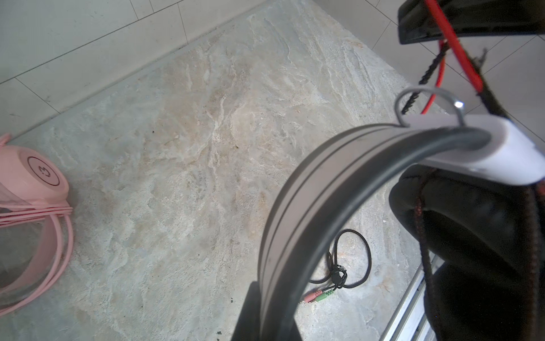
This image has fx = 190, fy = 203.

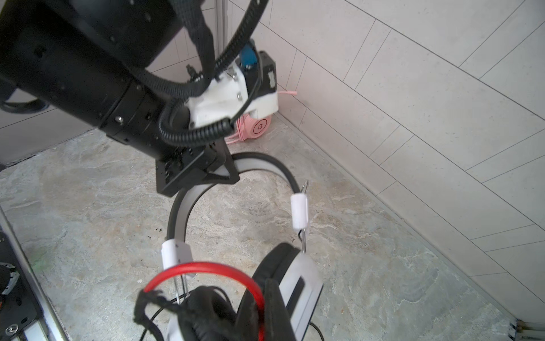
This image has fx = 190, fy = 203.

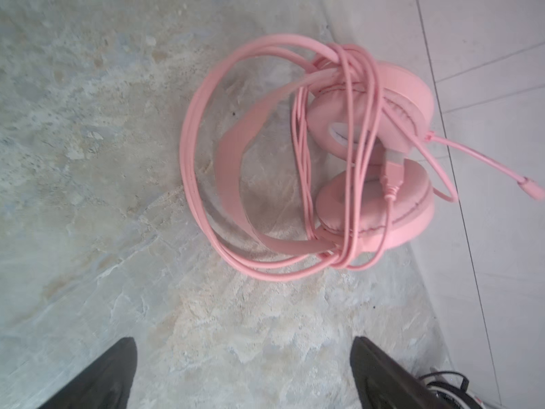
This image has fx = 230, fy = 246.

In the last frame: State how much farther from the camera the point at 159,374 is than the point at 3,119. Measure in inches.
The point at 159,374 is farther by 2.0 inches.
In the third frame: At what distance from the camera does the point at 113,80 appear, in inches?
Approximately 5.5 inches.
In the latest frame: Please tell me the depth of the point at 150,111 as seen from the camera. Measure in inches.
6.0 inches.
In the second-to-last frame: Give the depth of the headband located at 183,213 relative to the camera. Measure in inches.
The depth is 9.1 inches.
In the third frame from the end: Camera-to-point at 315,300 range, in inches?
13.6 inches.
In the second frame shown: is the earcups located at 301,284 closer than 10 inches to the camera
yes
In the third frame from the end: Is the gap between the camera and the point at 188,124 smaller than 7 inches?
no
